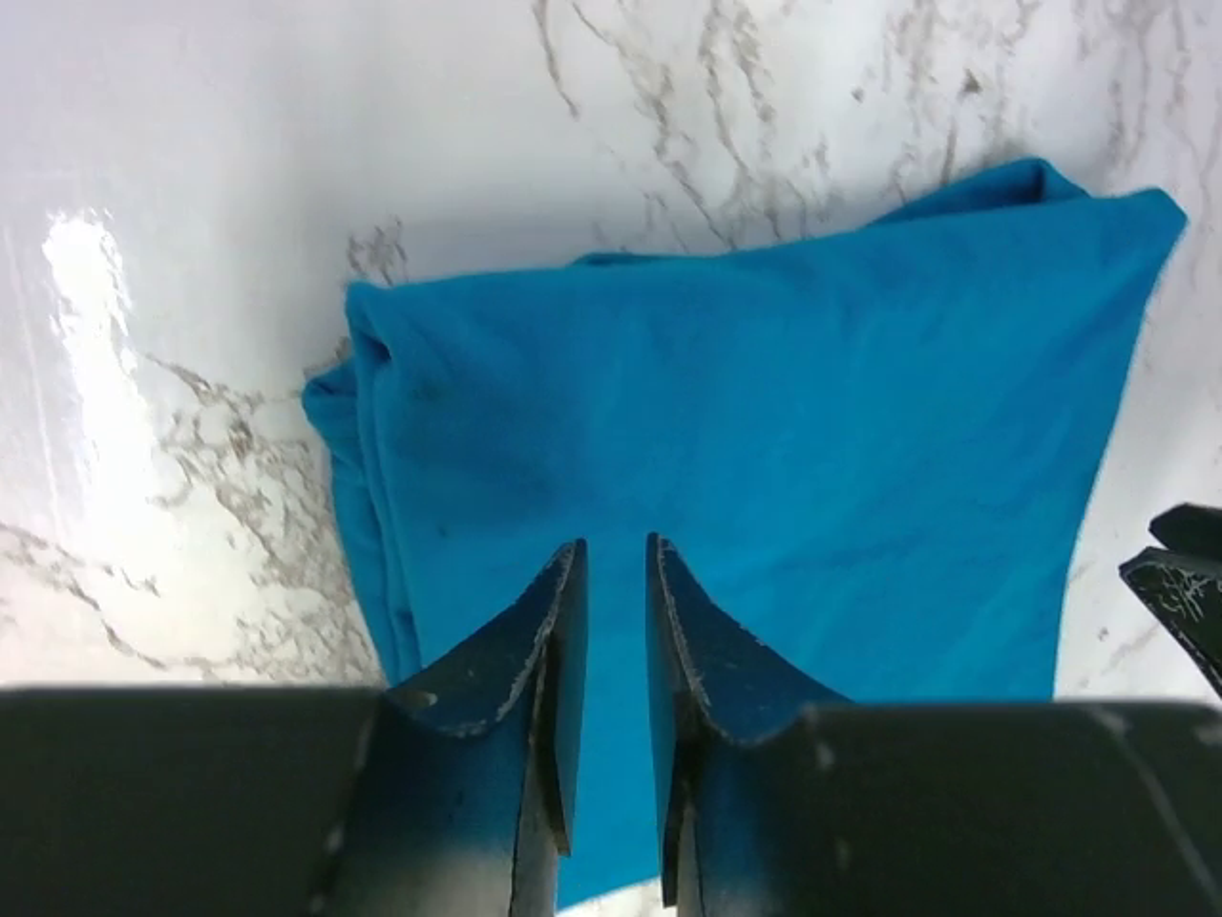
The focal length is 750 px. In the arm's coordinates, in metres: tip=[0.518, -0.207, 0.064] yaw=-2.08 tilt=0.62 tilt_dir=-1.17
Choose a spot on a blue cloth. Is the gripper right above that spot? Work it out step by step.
Blue cloth: pixel (860, 421)
Where the gripper would land: (571, 504)
Gap right in the picture: about 0.082 m
Gap up in the picture: about 0.008 m
Picture right, in the arm's axes = (cos(yaw), sin(yaw)) = (cos(-2.08), sin(-2.08)) = (-0.487, -0.873)
Picture up, in the arm's axes = (-sin(yaw), cos(yaw)) = (0.873, -0.487)
Move = gap right * picture right + gap up * picture up = 0.082 * (-0.487, -0.873) + 0.008 * (0.873, -0.487) = (-0.033, -0.075) m
New position = tip + move = (0.518, -0.207) + (-0.033, -0.075) = (0.485, -0.282) m
Distance to move = sqrt((-0.033)^2 + (-0.075)^2) = 0.082 m
Lined up (within 0.02 m)? 0.082 >= 0.02, so no
